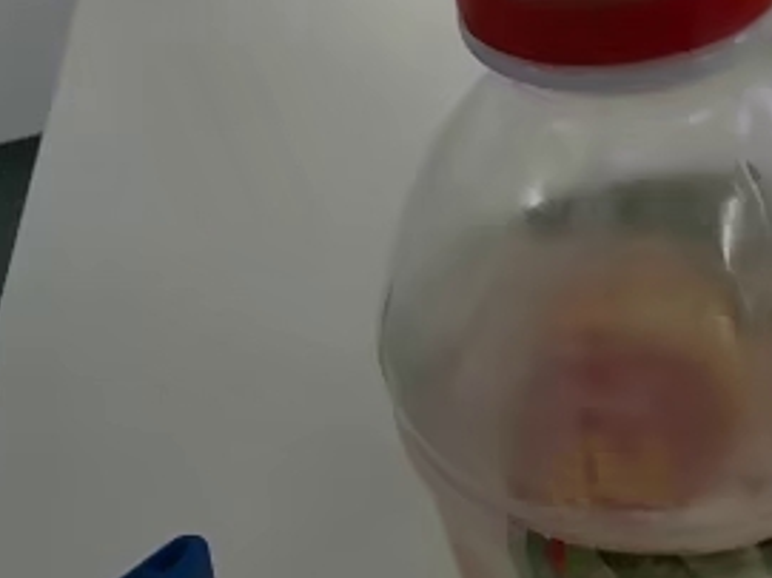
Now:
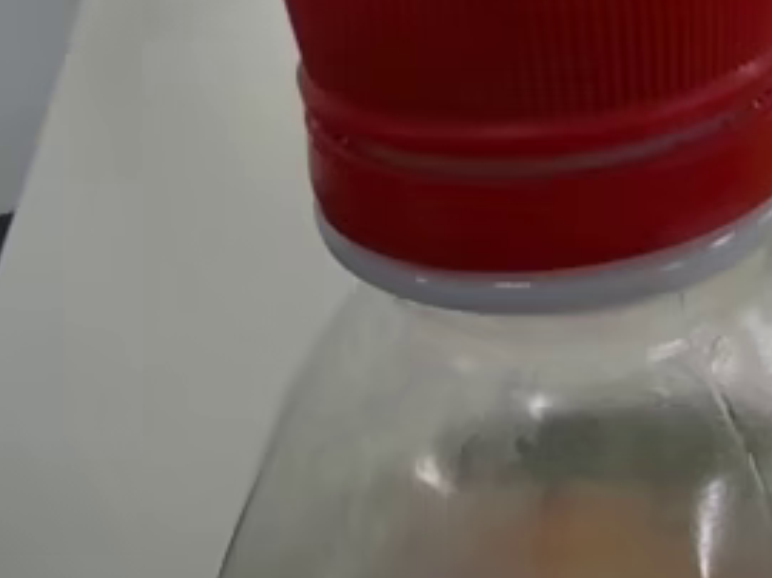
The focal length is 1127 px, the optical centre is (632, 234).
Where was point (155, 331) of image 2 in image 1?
[201, 200]
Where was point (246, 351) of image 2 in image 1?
[286, 216]
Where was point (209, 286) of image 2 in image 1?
[248, 161]
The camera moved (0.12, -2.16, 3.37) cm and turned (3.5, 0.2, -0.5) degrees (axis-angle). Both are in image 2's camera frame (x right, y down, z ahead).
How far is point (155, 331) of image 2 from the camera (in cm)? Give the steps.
Match in image 1: (201, 200)
Lens distortion: small
Without the rotation = (201, 200) rotated by (-3.5, -0.2, 0.5) degrees = (197, 265)
Disparity in y = 265 − 331 = -66 px
Pixels from centre = 265 − 234 = 31 px
Depth = (focal length × move down − pixels from centre × move ahead) ÷ disparity = (1127 × (-2.16) − 31 × 3.37) ÷ (-66) = (-2434.32 − 104.47) ÷ (-66) = -2538.79 ÷ (-66) = 38.5 cm
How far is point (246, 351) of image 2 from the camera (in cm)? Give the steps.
Match in image 1: (286, 216)
Lens distortion: small
Without the rotation = (286, 216) rotated by (-3.5, -0.2, 0.5) degrees = (281, 282)
Disparity in y = 282 − 351 = -69 px
Pixels from centre = 282 − 234 = 48 px
Depth = (focal length × move down − pixels from centre × move ahead) ÷ disparity = (1127 × (-2.16) − 48 × 3.37) ÷ (-69) = (-2434.32 − 161.76) ÷ (-69) = -2596.08 ÷ (-69) = 37.6 cm
